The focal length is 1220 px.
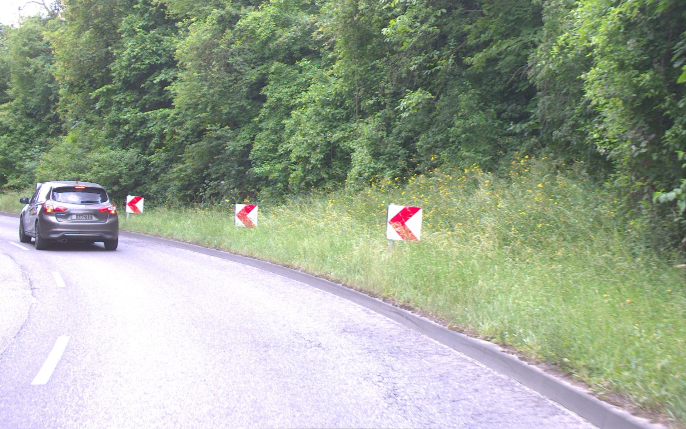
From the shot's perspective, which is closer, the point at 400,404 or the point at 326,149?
the point at 400,404

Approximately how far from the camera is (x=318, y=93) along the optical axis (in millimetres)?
29338

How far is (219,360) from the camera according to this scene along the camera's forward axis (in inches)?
429

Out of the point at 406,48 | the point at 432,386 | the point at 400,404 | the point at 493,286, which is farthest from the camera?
the point at 406,48

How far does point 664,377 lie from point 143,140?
36.4 meters

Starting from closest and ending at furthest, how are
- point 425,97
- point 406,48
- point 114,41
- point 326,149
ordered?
point 425,97 → point 406,48 → point 326,149 → point 114,41

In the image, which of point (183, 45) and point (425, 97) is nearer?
point (425, 97)

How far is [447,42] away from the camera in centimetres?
2538

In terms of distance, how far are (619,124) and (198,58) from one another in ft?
63.1

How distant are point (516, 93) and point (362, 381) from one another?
15.6 metres

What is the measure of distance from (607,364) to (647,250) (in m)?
6.45

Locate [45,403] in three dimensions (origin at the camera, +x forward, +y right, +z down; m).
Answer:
(8.72, -2.11, 1.37)

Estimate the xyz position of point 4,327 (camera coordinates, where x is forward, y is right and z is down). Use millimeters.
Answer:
(13316, -3654, 1267)

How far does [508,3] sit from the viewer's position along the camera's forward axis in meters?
22.1

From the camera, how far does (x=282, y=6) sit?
34638 millimetres

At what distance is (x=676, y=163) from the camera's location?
45.9 ft

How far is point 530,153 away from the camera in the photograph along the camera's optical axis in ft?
72.6

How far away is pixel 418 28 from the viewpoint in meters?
22.8

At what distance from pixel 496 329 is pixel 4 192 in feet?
135

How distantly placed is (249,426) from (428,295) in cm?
641

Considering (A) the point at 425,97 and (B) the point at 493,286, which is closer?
(B) the point at 493,286

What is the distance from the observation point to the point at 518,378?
9.83 metres

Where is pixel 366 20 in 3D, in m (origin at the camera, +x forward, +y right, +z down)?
(27.69, 0.59, -4.26)
